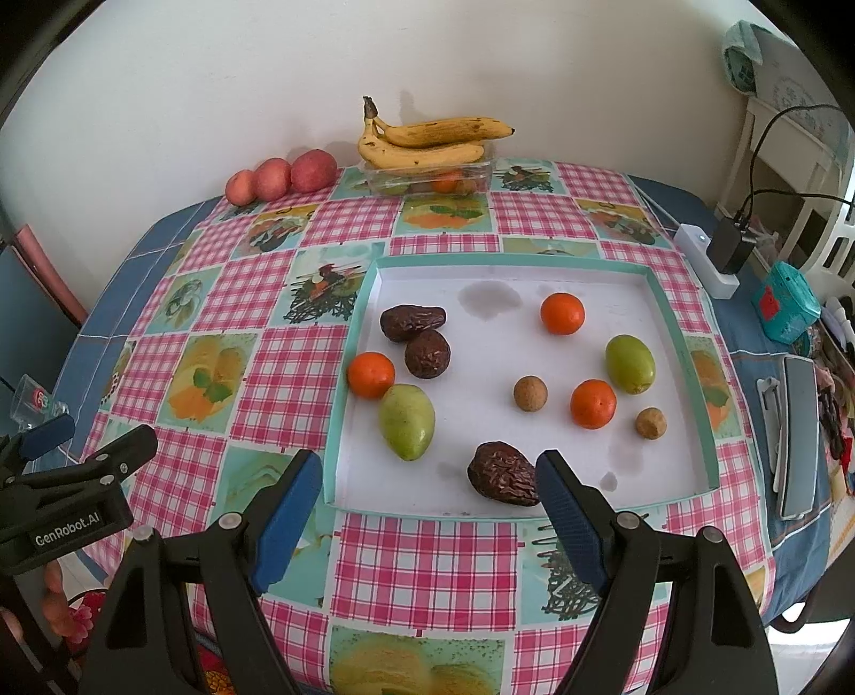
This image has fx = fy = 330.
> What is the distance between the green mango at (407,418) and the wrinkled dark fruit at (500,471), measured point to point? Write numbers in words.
Sixty-seven millimetres.
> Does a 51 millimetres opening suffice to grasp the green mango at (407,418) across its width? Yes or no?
Yes.
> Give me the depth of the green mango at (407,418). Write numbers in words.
Two hundred nine millimetres.
